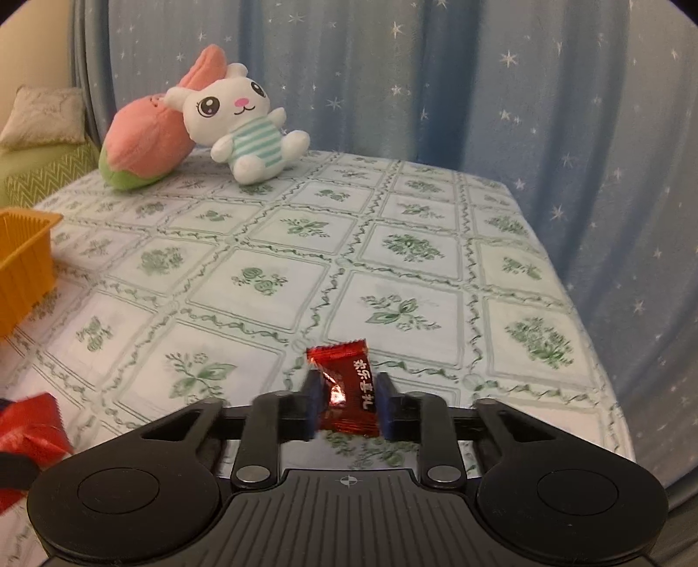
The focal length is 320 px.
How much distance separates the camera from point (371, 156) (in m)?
0.521

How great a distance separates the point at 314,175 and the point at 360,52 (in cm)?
26.7

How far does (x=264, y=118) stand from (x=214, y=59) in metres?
0.125

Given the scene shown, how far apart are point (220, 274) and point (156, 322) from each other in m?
0.062

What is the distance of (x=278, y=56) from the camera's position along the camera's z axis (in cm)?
52.3

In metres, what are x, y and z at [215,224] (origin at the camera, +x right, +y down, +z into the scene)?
(-0.129, -0.076, 0.294)

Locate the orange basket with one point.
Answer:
(22,261)

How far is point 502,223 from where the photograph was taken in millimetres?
327

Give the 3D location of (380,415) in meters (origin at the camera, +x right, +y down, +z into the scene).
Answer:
(0.011, 0.038, 0.105)

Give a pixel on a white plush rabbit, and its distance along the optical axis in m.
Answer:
[235,122], 0.334 m

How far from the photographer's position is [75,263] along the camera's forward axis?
24.3 centimetres

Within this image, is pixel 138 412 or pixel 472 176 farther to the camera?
pixel 472 176

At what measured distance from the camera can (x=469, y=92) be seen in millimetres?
450

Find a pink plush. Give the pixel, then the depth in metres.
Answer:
(144, 144), 0.308 metres

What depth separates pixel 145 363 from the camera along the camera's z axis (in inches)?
6.62

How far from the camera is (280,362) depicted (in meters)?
0.177

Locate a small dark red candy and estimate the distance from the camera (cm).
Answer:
(349, 392), 13.5 cm

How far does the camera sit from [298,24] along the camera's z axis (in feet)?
1.544

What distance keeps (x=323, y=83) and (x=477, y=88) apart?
29.8 cm

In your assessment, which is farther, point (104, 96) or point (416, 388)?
point (104, 96)

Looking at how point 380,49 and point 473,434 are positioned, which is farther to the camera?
point 380,49
